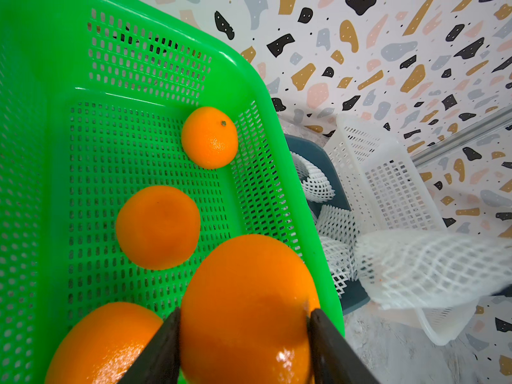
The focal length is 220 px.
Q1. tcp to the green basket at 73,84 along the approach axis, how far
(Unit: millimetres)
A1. Approximately 197 millimetres

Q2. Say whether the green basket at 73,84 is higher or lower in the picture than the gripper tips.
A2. Higher

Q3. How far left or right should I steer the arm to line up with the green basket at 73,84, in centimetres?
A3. Left: 18.3 centimetres

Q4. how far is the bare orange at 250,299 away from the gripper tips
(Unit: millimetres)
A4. Approximately 22 millimetres

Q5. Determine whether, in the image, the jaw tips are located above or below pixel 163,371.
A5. Above

